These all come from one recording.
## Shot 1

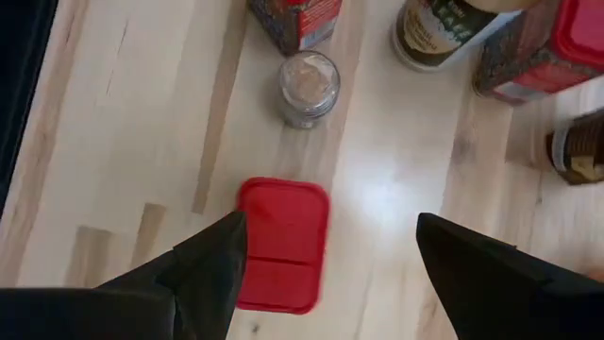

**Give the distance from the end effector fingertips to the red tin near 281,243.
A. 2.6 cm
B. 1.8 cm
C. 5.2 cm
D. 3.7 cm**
C

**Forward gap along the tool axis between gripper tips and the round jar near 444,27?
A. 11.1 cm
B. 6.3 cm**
A

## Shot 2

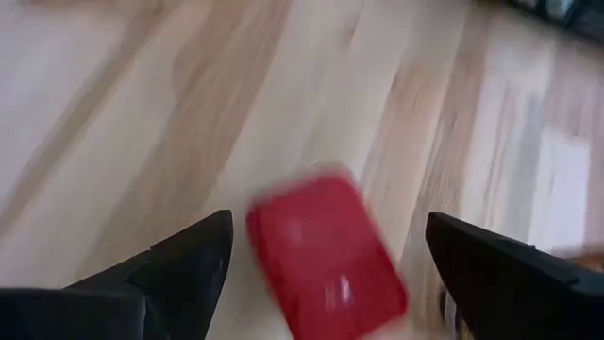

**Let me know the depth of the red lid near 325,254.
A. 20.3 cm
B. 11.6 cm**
B

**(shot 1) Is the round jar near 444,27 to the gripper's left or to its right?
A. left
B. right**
B

